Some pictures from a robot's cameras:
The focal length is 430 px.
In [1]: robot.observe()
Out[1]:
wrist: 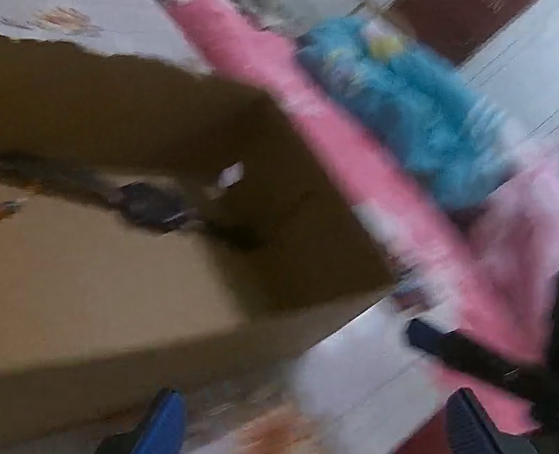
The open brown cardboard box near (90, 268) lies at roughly 276 mm from the camera.
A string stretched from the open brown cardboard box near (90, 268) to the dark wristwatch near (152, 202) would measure 83 mm.
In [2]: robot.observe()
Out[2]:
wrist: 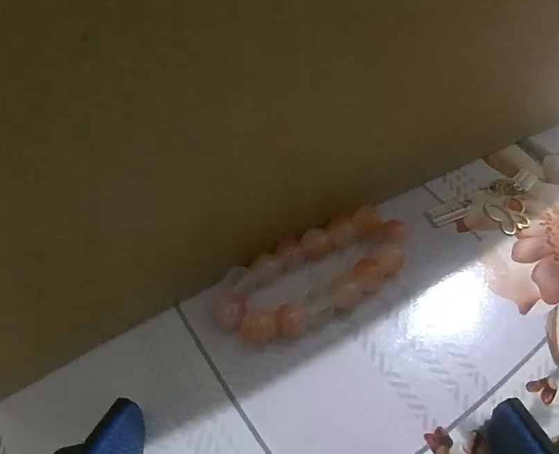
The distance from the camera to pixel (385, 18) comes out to 85 mm.
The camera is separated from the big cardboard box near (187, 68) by 74 mm.
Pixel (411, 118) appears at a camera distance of 118 mm.
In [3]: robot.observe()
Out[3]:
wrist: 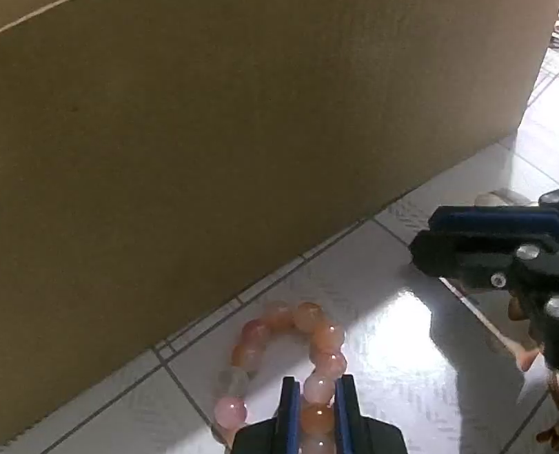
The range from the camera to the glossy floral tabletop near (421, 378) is 124 mm.
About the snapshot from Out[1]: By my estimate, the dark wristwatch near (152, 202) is 339 mm from the camera.
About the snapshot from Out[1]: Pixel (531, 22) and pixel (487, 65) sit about 457 mm from each other.
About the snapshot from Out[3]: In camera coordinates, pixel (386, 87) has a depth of 121 mm.
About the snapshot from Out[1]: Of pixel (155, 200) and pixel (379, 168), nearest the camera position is pixel (155, 200).
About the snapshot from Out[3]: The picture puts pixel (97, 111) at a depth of 75 mm.
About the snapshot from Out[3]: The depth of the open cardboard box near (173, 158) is 93 mm.
